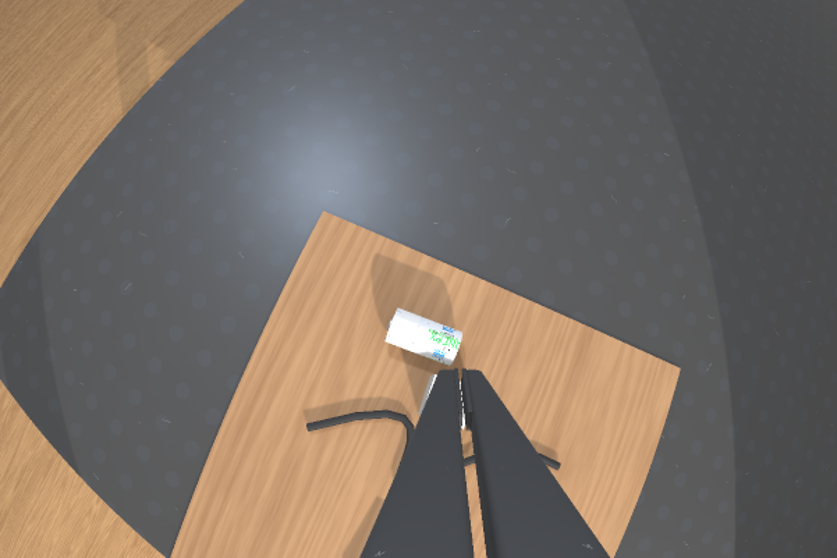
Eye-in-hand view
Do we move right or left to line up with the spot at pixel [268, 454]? left
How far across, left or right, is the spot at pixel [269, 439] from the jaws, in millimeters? left 123 millimeters
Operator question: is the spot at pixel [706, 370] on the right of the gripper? yep
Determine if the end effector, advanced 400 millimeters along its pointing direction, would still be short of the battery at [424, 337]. nope
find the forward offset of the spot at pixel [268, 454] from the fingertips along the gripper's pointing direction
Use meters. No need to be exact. about 0.15 meters
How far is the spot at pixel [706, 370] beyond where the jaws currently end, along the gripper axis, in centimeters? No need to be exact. about 21 centimeters
